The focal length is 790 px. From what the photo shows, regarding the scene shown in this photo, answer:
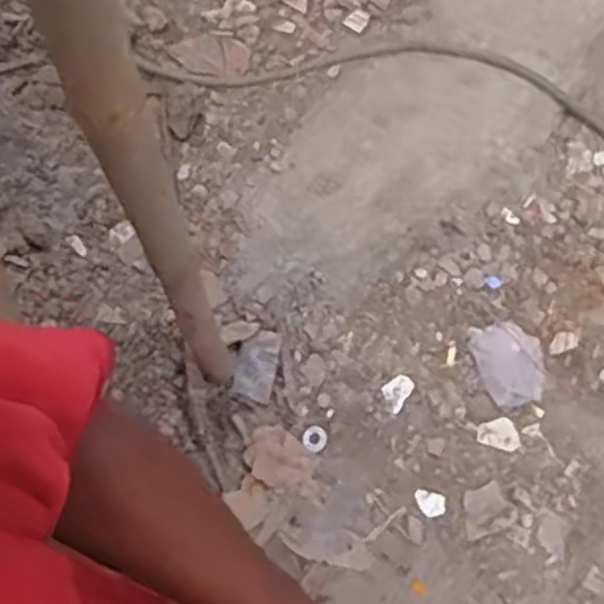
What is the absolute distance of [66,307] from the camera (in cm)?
154.9

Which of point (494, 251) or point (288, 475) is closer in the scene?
point (288, 475)

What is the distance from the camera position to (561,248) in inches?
69.62

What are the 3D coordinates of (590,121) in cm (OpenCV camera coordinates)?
(66.9, -42.0, 185.0)

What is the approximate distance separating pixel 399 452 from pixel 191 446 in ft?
1.383

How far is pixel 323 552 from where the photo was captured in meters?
1.543

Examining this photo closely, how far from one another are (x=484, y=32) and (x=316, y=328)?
2.743 ft

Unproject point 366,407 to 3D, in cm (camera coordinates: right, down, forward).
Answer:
(13.2, 21.7, 165.5)

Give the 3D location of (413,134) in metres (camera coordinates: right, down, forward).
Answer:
(0.249, -0.374, 1.760)

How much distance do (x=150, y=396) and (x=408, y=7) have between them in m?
1.118

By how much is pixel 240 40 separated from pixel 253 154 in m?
0.319

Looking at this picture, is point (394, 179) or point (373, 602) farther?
point (394, 179)

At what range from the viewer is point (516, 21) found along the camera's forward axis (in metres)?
1.883

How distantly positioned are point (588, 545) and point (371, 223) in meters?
0.774

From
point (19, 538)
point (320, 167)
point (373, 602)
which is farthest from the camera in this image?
point (320, 167)

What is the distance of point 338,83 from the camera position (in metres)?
1.793

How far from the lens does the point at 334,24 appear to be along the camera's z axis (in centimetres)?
188.4

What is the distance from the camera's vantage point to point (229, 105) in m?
1.767

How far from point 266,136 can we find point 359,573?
933 mm

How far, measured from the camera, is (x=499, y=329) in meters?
1.718

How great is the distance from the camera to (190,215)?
65.62 inches

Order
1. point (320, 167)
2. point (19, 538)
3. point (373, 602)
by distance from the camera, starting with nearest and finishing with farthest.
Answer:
point (19, 538)
point (373, 602)
point (320, 167)

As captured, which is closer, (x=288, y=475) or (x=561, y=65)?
(x=288, y=475)
